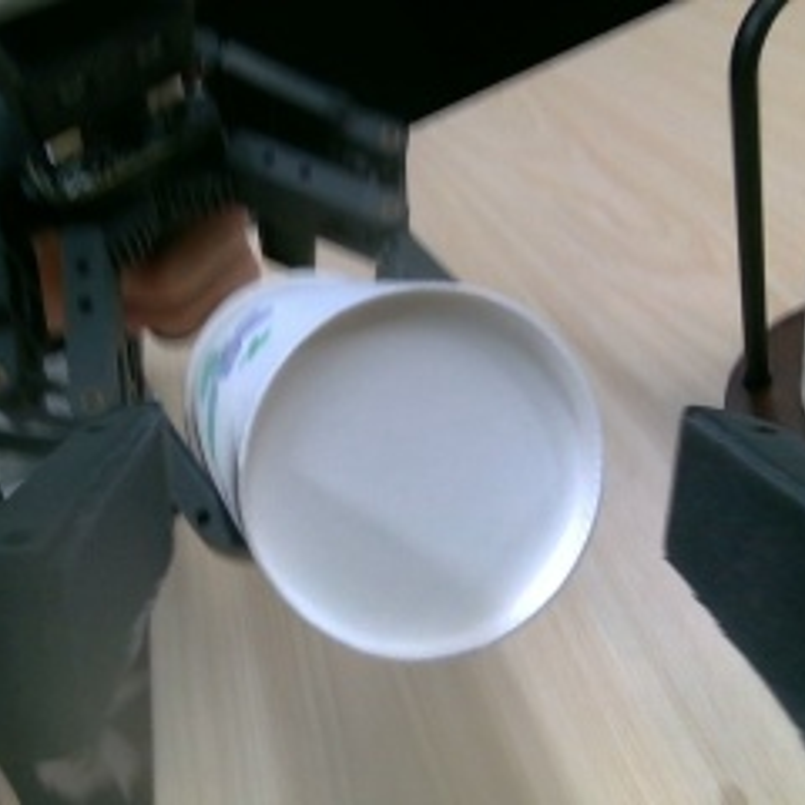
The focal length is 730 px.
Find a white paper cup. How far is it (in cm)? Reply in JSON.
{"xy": [397, 431], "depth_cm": 10.2}
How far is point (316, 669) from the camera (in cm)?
23.2
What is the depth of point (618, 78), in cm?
42.2
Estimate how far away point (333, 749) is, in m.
0.21
